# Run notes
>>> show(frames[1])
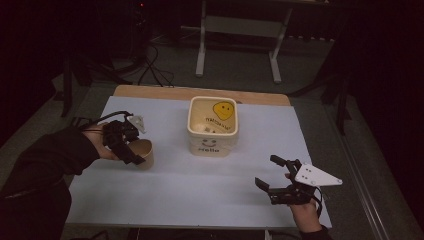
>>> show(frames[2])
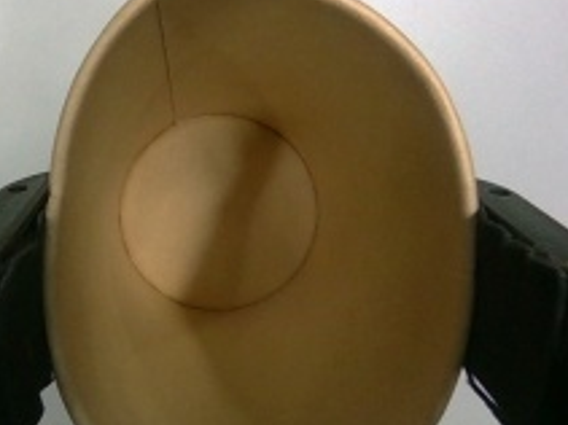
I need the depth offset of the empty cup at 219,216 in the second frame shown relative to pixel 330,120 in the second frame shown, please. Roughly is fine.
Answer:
approx. 4 cm
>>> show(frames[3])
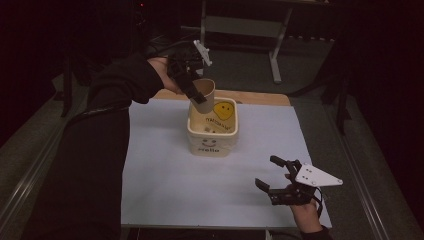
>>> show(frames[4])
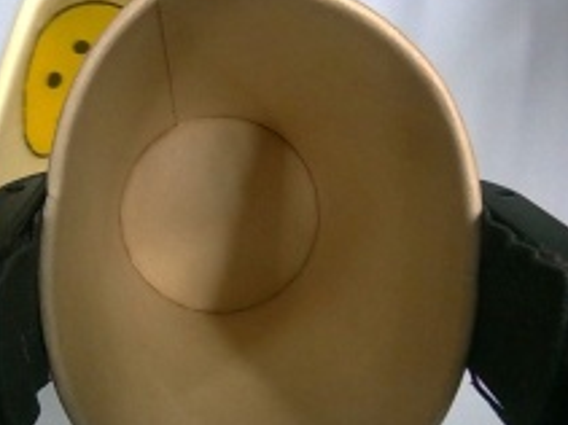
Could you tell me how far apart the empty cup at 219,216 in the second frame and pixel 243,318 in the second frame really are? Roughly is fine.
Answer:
approx. 3 cm
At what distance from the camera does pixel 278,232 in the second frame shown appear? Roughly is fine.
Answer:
approx. 16 cm
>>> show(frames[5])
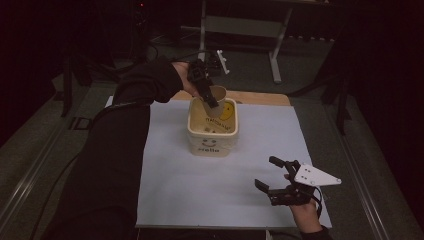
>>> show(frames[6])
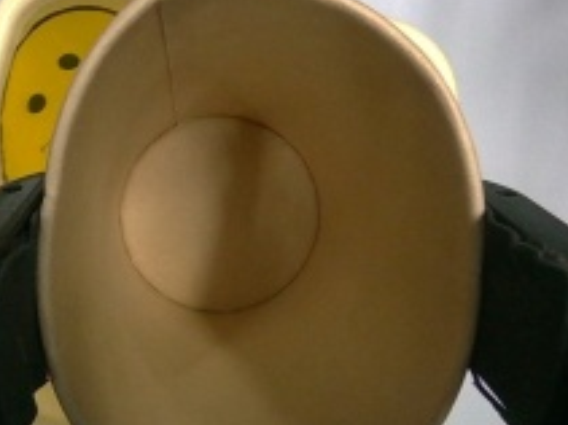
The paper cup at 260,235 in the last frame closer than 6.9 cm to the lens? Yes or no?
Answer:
no
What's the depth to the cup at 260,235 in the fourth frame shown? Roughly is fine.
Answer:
approx. 16 cm
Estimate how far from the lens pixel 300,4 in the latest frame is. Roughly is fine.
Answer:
approx. 9 cm
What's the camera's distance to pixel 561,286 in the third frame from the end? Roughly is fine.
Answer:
approx. 7 cm
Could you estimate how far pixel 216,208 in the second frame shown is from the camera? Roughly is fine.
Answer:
approx. 16 cm
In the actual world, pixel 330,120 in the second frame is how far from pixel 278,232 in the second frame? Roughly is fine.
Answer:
approx. 5 cm
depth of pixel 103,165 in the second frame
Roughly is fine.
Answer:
approx. 10 cm
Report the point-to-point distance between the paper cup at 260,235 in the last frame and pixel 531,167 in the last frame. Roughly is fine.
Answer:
approx. 25 cm
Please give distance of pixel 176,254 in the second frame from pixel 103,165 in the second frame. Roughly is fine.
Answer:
approx. 6 cm
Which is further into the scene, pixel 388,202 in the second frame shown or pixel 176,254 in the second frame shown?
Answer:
pixel 176,254 in the second frame shown
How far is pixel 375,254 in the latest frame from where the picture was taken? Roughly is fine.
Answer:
approx. 12 cm
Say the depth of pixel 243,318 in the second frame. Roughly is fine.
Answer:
approx. 15 cm
